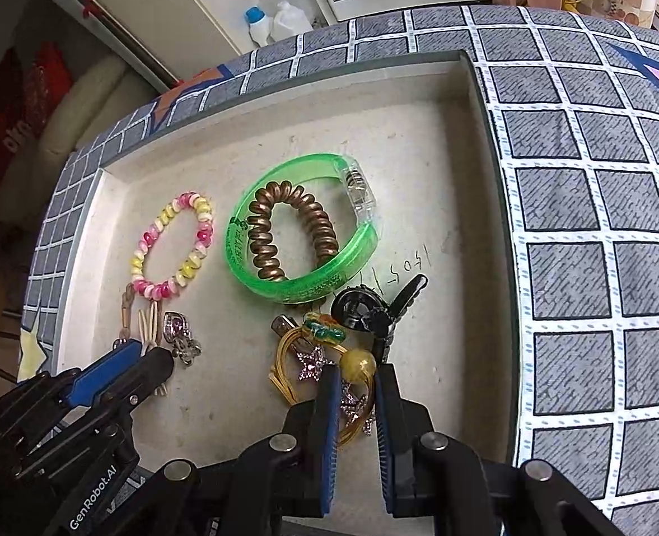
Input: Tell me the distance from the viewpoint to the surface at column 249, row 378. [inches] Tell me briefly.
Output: Close to 6.3 inches.
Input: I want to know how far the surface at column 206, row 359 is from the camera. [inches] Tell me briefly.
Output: 6.8 inches or so.
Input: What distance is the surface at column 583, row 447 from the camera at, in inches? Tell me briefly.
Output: Close to 3.8 inches.
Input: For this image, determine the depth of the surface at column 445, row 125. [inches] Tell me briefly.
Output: Roughly 6.4 inches from the viewpoint.
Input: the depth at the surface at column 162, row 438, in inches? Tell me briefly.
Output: Close to 6.8 inches.
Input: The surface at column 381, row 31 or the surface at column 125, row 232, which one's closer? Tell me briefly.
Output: Looks like the surface at column 381, row 31.
